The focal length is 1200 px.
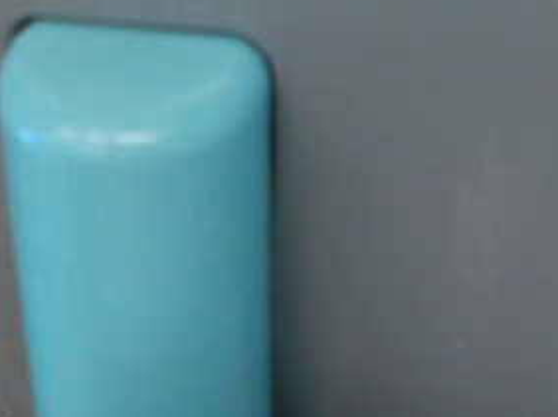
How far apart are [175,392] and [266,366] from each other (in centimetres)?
1.0

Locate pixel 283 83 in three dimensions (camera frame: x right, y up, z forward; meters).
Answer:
(0.000, 0.010, 0.098)

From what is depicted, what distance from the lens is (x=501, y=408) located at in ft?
0.376

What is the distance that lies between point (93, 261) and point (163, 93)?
0.014 meters

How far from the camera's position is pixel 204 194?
94 millimetres

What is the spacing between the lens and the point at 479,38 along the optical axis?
0.092 meters

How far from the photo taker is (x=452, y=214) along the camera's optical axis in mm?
102

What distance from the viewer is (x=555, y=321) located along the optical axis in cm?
10.7

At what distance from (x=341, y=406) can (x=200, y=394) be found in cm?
2.2

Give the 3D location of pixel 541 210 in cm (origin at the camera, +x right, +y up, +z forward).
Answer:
(2.2, 0.0, 10.0)

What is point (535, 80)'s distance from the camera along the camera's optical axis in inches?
3.68

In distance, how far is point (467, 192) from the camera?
0.101 meters

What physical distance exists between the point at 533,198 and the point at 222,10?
0.097 feet

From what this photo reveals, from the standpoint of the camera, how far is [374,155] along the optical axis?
0.100 metres

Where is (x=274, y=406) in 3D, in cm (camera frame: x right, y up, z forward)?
(-0.1, -2.0, 11.9)

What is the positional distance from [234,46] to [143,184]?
1.4 cm

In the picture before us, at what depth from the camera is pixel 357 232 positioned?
0.345ft

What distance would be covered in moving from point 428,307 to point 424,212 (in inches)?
0.42
